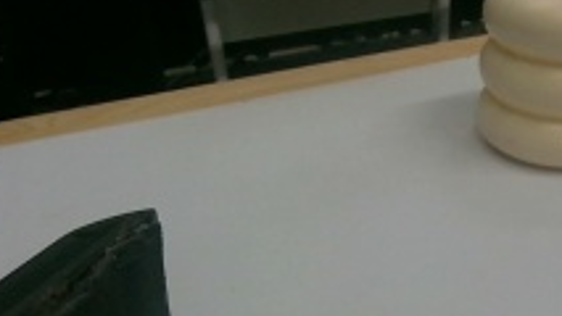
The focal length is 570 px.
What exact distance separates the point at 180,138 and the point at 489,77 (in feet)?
0.683

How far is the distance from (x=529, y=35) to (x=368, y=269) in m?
0.152

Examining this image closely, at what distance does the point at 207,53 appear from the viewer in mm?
1876

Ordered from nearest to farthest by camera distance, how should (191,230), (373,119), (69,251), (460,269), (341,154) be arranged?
(69,251), (460,269), (191,230), (341,154), (373,119)

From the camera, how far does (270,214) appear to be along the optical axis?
0.315 m

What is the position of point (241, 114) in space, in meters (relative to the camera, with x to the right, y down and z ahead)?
(-0.027, -0.031, 0.432)

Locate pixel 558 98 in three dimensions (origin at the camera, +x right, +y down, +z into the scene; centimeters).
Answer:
(15.1, -3.4, 29.5)

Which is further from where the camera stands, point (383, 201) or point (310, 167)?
point (310, 167)

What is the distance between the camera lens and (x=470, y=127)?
37.9 centimetres

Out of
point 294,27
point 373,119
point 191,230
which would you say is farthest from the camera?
point 294,27

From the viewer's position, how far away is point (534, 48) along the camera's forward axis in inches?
11.54

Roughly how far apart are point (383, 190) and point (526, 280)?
10.2 centimetres

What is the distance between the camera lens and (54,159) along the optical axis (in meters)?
0.398

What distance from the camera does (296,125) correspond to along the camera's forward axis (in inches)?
16.09

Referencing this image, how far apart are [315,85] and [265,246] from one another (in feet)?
0.830

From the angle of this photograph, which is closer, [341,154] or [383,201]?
[383,201]

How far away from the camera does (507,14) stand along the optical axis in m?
0.301

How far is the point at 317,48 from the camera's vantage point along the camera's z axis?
76.27 inches

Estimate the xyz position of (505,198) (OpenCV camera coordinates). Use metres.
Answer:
(0.123, 0.022, 0.300)

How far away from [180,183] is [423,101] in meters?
0.188

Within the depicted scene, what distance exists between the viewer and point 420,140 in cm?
36.9

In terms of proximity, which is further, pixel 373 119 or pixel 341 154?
pixel 373 119

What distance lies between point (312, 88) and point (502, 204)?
0.208m
